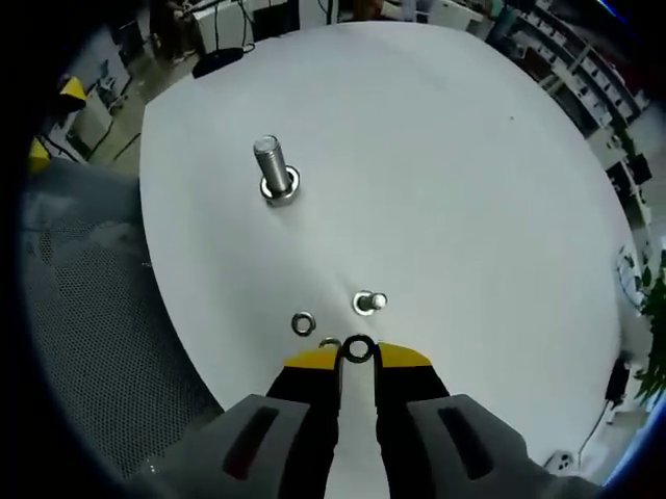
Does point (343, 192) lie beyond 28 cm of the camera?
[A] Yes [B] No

[B] No

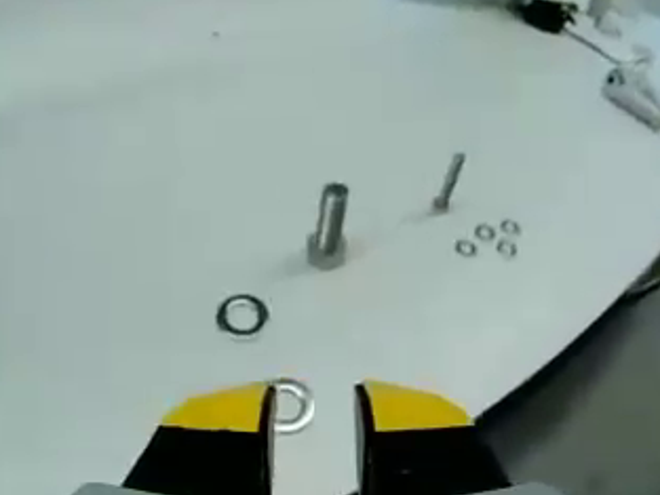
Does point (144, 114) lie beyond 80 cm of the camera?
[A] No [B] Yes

[A] No

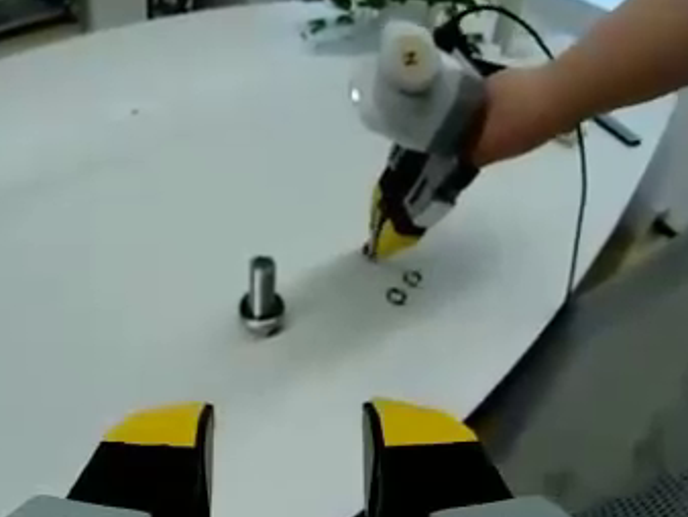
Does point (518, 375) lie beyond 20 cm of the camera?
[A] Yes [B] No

[A] Yes

